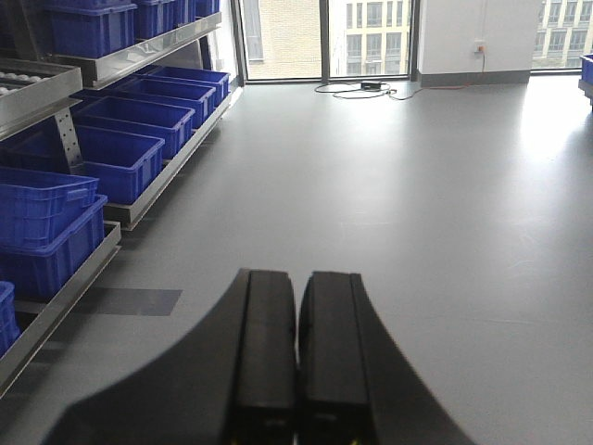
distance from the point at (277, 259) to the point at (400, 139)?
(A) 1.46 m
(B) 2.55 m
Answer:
A
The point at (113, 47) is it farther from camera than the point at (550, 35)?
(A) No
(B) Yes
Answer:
A
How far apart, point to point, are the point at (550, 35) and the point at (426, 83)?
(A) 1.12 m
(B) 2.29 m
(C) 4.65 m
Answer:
A
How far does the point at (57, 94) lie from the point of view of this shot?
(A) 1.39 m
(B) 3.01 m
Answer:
A
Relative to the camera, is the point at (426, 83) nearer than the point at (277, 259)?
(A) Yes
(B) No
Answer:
B
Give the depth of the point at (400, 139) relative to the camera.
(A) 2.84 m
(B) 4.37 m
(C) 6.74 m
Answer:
A
